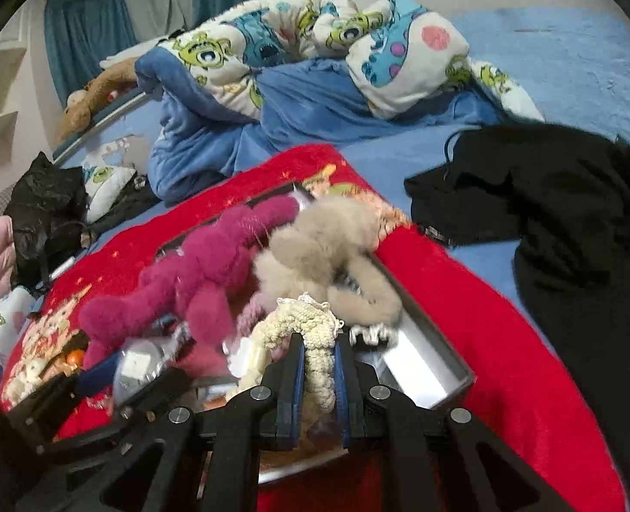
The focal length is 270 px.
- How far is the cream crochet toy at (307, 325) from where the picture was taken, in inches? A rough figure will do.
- Approximately 5 in
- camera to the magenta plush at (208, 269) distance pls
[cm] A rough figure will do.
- Approximately 19 cm
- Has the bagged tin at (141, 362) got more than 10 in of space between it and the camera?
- No
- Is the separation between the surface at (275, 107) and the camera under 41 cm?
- No
